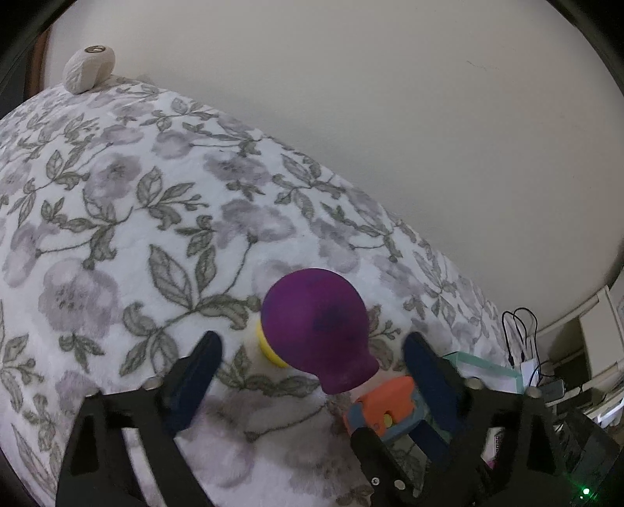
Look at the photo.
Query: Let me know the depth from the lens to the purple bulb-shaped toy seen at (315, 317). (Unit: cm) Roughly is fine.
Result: 11 centimeters
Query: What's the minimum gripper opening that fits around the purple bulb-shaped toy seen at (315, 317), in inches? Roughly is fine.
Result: 2 inches
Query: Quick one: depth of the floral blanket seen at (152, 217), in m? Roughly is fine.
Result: 0.16 meters
